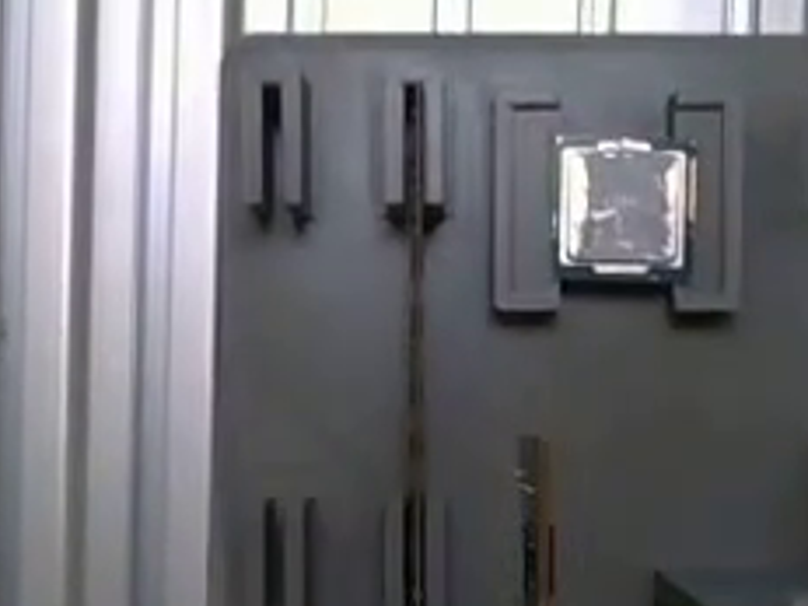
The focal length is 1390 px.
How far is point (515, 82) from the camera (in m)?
0.36
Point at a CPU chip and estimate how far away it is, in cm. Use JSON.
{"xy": [624, 211], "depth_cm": 35.3}
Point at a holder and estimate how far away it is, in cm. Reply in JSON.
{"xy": [362, 411], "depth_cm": 36.7}
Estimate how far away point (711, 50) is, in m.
0.36
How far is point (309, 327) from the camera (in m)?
0.37
